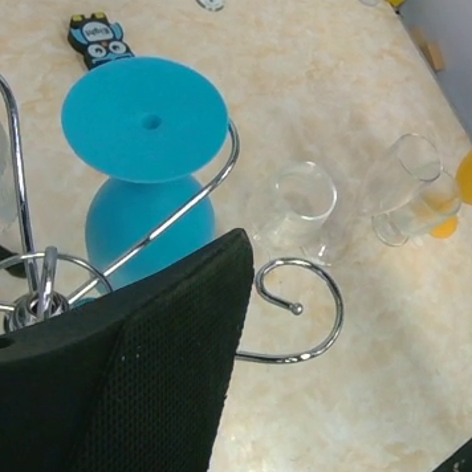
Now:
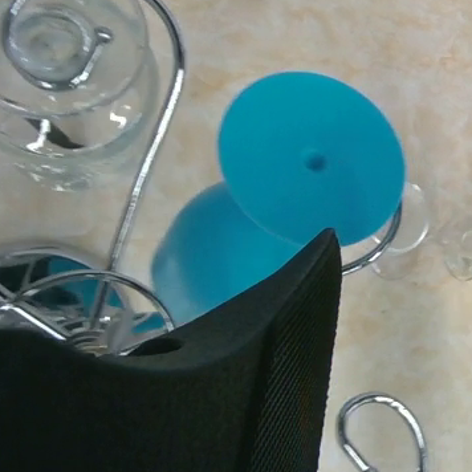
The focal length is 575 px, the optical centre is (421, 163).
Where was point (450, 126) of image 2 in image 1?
[337, 125]
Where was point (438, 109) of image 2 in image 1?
[320, 114]
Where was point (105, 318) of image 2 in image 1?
hidden
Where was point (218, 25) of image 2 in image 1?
hidden
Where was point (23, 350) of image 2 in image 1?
on the gripper
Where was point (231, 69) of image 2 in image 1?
hidden
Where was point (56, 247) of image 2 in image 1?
hidden
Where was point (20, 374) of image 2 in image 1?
on the gripper
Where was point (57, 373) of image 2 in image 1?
on the gripper
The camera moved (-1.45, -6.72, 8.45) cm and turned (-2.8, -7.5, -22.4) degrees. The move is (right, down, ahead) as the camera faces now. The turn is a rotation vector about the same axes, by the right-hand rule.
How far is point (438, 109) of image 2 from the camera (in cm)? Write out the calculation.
Same point in image 1: (320, 114)
Lens distortion: small
Corrected for the turn = (320, 114) rotated by (2.8, 7.5, 22.4) degrees = (425, 67)
Disparity in y = 67 - 109 = -42 px
Pixels from centre = 67 - 163 = -96 px
Depth = (focal length × move down - pixels from centre × move ahead) / disparity = (575 × (-6.72) - (-96) × 8.45) / (-42) = (-3864 - (-811.2)) / (-42) = -3052.8 / (-42) = 72.7 cm
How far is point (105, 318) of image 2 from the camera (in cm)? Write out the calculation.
Same point in image 1: hidden, so can't triangulate
Estimated depth ≈ 44.2 cm
